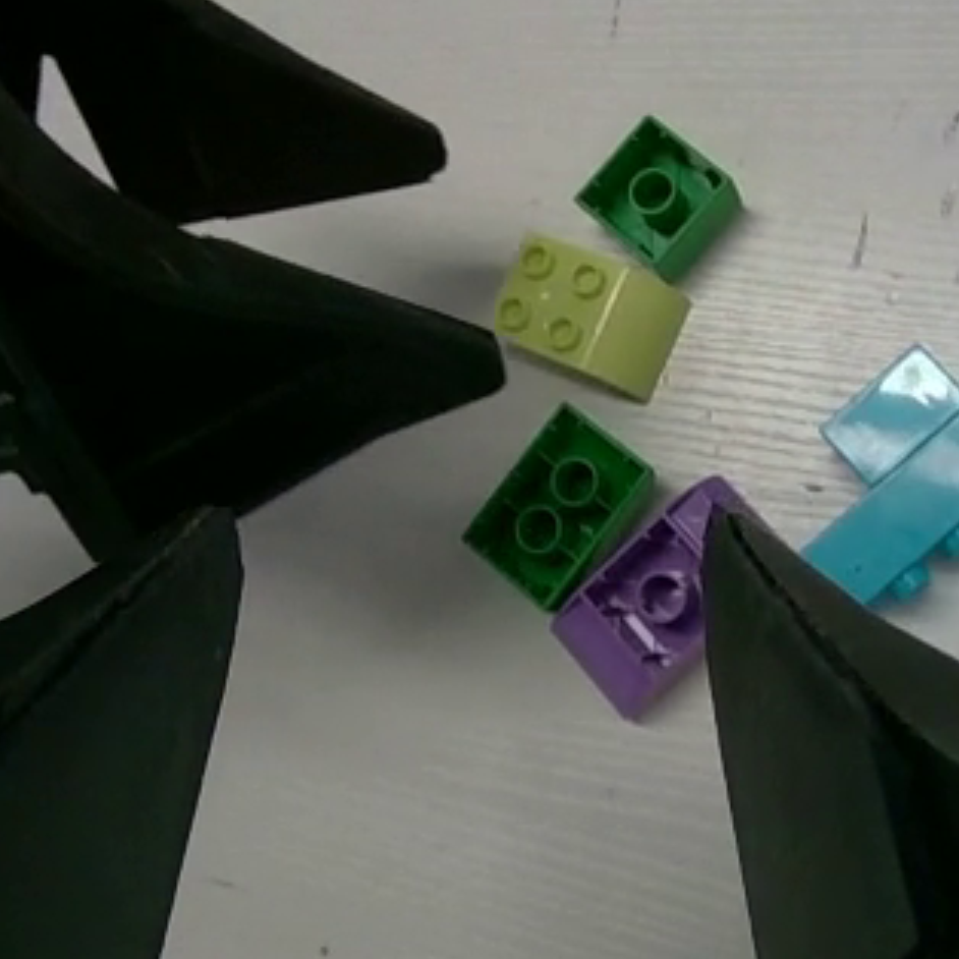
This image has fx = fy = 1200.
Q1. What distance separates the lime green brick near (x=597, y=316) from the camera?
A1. About 32.9 cm from the camera.

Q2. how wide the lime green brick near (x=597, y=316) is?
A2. About 3.3 cm.

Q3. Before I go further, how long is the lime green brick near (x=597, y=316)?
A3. around 5.0 cm

